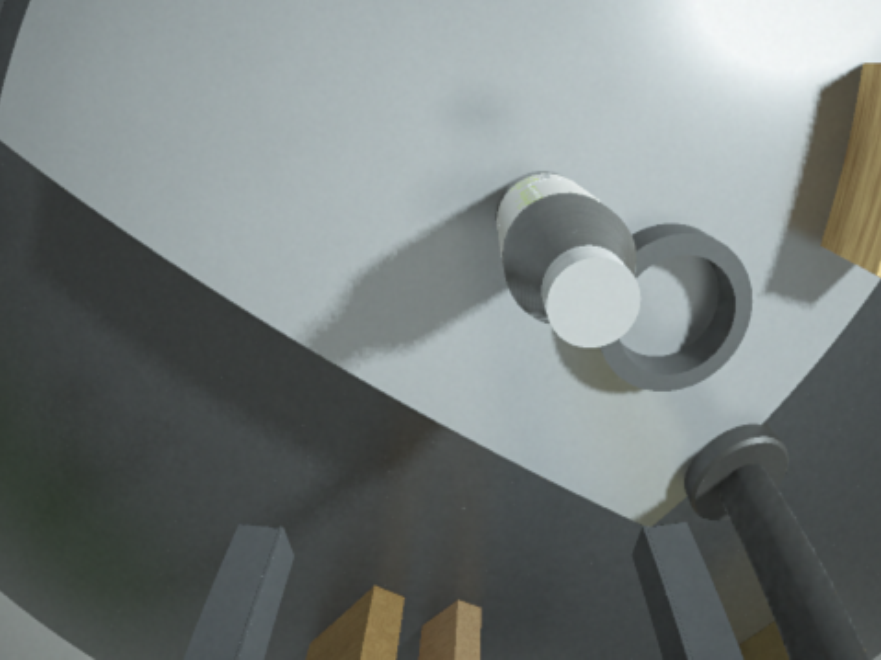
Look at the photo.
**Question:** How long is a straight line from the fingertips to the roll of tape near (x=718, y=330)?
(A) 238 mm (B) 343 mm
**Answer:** A

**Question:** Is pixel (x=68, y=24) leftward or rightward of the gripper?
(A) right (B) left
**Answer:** B

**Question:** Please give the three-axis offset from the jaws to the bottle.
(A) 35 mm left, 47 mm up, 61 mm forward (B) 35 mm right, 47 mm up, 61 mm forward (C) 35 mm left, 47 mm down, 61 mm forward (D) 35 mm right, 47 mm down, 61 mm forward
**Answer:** B

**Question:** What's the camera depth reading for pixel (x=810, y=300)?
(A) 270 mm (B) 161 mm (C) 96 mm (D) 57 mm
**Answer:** A

